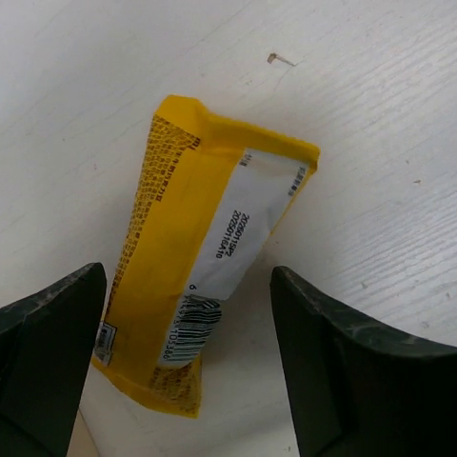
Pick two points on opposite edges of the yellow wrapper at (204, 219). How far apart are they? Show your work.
True size ≈ 10.1 cm
Endpoints: (134, 400), (242, 122)
Size in pixels = √((242 − 134)² + (400 − 122)²) = 298 px
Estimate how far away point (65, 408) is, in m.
0.11
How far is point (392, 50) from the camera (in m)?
0.12
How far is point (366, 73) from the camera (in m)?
0.13
